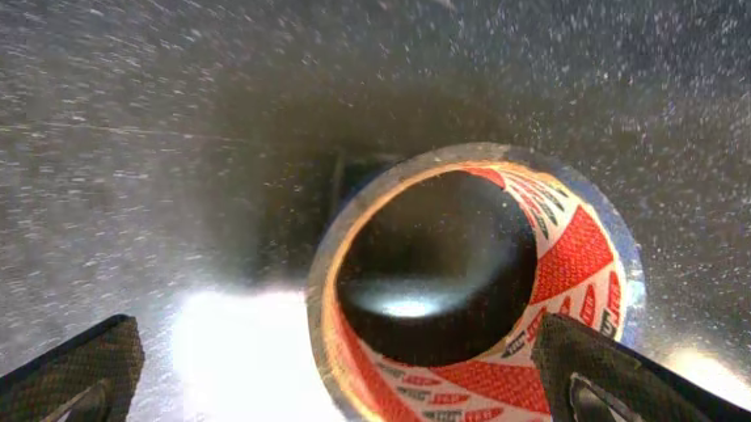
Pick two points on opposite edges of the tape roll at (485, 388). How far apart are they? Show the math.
Physical span ≈ 8.7 cm
Edge pixels: (309, 285), (642, 279)
Span in pixels = √((642 - 309)² + (285 - 279)²) = 333 px
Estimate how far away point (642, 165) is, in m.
0.159
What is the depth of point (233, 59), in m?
0.164
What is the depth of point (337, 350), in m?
0.122
